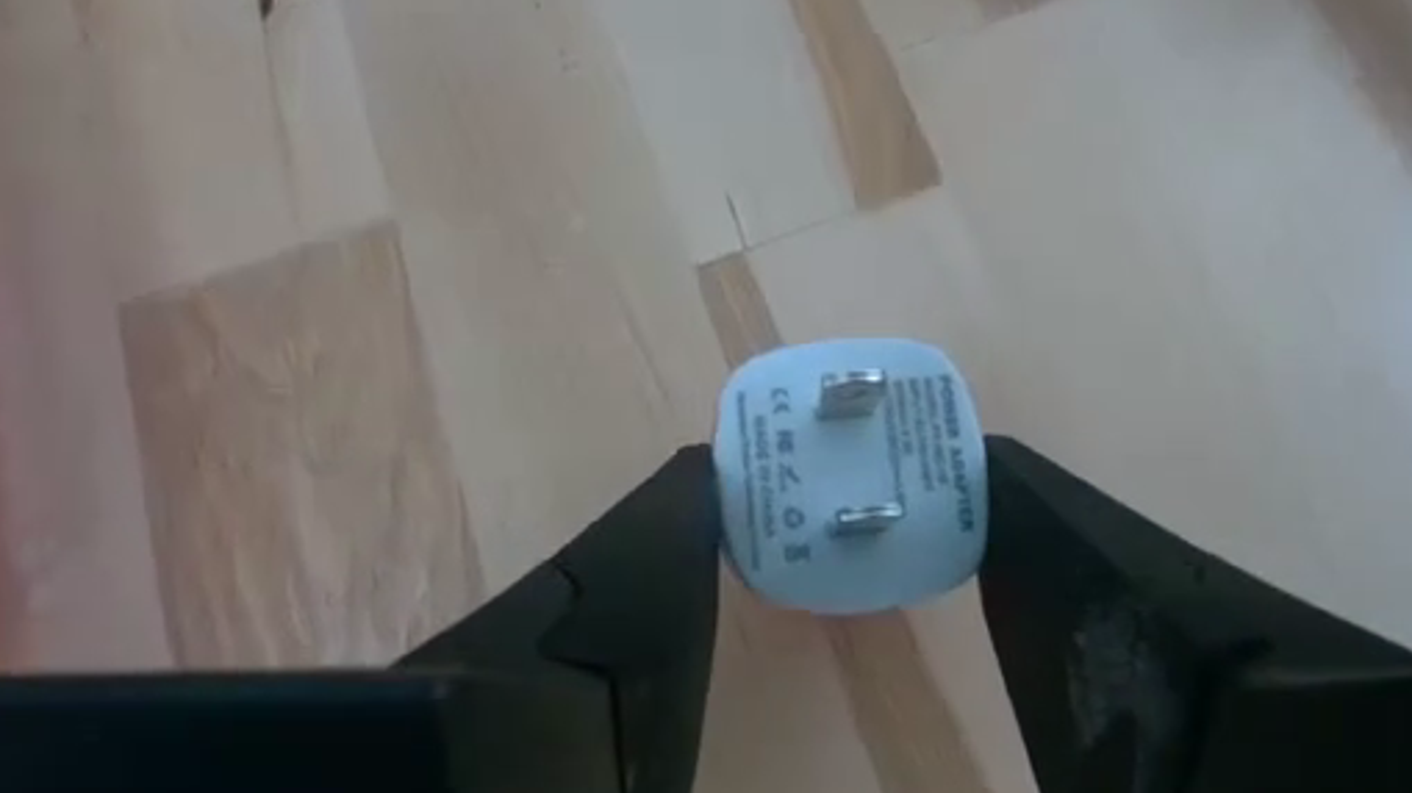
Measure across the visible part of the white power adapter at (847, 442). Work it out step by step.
True size ≈ 3.0 cm
Edge pixels: (836, 343), (868, 610)
Size in the image = √((868 − 836)² + (610 − 343)²) = 269 px
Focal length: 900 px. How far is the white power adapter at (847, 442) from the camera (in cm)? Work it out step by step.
Distance from the camera = focal length × true size / size in the image = 900 × 3.0 / 269 = 10.0 cm
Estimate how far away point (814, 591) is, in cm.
9.5
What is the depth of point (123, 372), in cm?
14.1
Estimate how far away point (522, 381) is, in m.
0.140
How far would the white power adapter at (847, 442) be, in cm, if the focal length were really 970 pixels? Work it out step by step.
Distance from the camera = focal length × true size / size in the image = 970 × 3.0 / 269 = 10.8 cm
